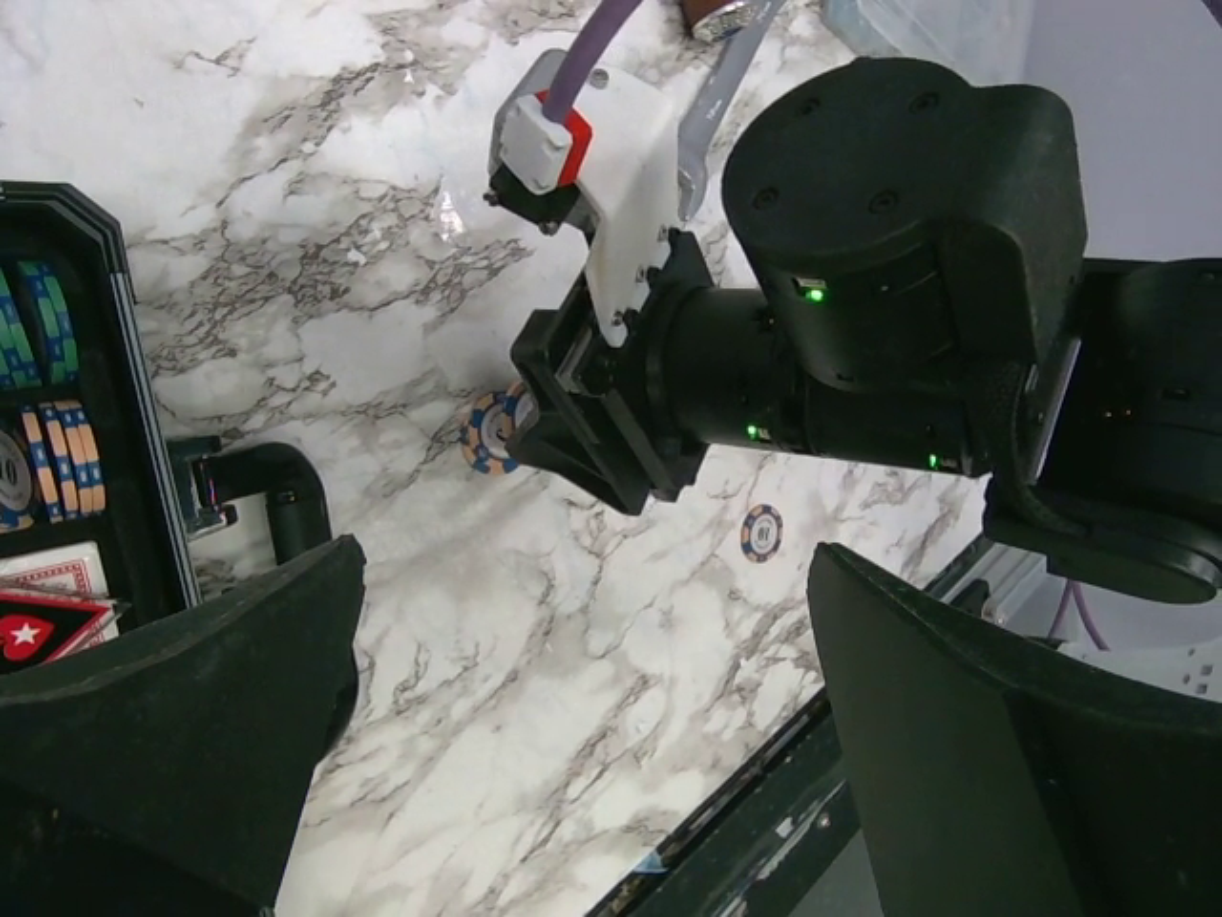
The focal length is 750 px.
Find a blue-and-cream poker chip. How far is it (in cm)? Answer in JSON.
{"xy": [760, 526], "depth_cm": 51.6}
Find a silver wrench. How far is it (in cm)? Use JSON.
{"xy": [718, 86], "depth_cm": 44.7}
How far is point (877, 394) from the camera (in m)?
0.217
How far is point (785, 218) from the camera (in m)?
0.163
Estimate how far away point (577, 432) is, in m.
0.275
